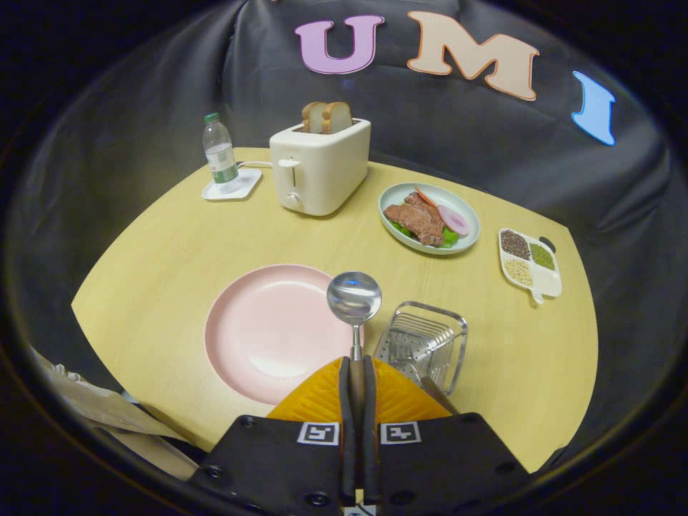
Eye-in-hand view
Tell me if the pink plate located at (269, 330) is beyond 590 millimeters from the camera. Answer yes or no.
no
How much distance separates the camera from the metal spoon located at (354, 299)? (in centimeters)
Approximately 19.3 centimeters.
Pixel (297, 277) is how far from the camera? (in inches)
Roughly 13.4 inches.
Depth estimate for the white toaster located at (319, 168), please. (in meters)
It's 0.350 meters away.
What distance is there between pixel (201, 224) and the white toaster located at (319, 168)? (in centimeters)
Around 29.4 centimeters, point to point.
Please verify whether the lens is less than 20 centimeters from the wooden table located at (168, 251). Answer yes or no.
no
